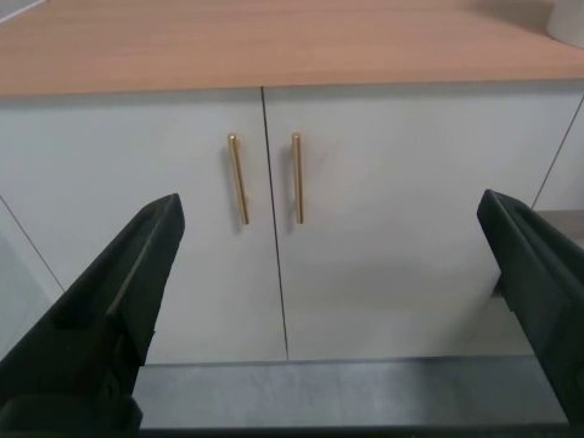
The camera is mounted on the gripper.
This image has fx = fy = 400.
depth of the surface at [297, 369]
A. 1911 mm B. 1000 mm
B.
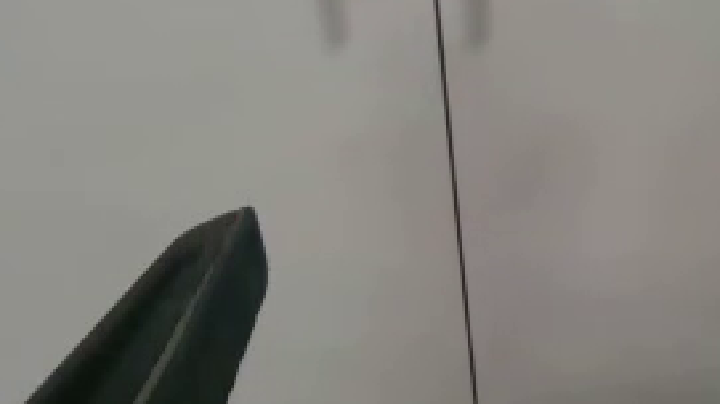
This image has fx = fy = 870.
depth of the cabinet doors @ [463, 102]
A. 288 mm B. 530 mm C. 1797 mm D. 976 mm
B.
